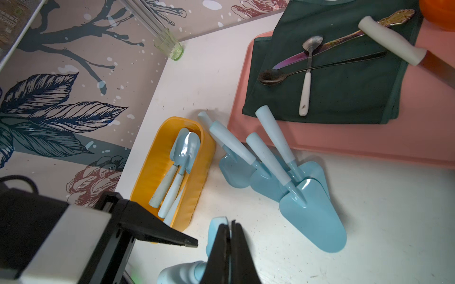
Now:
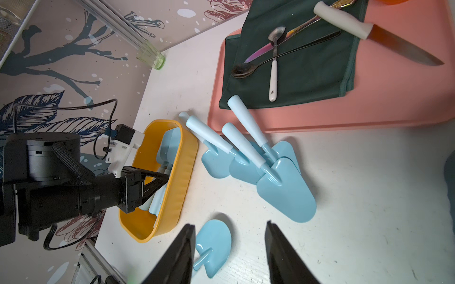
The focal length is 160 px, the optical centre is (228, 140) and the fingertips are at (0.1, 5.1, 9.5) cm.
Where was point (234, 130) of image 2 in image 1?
[259, 141]
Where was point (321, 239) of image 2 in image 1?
[345, 270]
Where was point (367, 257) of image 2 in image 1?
out of view
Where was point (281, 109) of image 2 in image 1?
[312, 126]
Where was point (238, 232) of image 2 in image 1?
[254, 246]
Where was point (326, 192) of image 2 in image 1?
[354, 222]
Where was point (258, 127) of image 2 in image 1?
[286, 142]
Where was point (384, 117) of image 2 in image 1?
[429, 155]
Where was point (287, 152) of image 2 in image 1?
[315, 173]
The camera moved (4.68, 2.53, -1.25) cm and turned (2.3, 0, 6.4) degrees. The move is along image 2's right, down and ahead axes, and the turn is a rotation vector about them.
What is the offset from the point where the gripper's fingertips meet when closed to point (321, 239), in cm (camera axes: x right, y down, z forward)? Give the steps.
Match in image 1: (345, 270)
Lens distortion: small
With the camera's turn undone = (345, 270) rotated by (-2.3, 0, -6.4) degrees = (363, 266)
Disparity in x = 363 - 321 = 42 px
Pixels from centre = 363 - 228 = 135 px
Depth = (focal length * move right - pixels from centre * move ahead) / disparity = (160 * 4.68 - 135 * (-1.25)) / 42 = (748.8 - (-168.75)) / 42 = 917.55 / 42 = 21.8 cm
Right of the camera ~ 12.7 cm
Down from the camera ~ 12.6 cm
From the fingertips = (right, down, depth) - fingertips = (12.7, 12.6, 21.8) - (0.1, 5.1, 9.5) = (12.6, 7.5, 12.3) cm
Would the fingertips close on that exact spot? no
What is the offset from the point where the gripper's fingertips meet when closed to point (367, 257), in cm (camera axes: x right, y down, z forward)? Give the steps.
Match in image 1: out of view, so can't triangulate
Depth ~ 19.1 cm
Right of the camera ~ 16.7 cm
Down from the camera ~ 13.1 cm
From the fingertips = (right, down, depth) - fingertips = (16.7, 13.1, 19.1) - (0.1, 5.1, 9.5) = (16.6, 8.0, 9.6) cm
Would the fingertips close on that exact spot? no
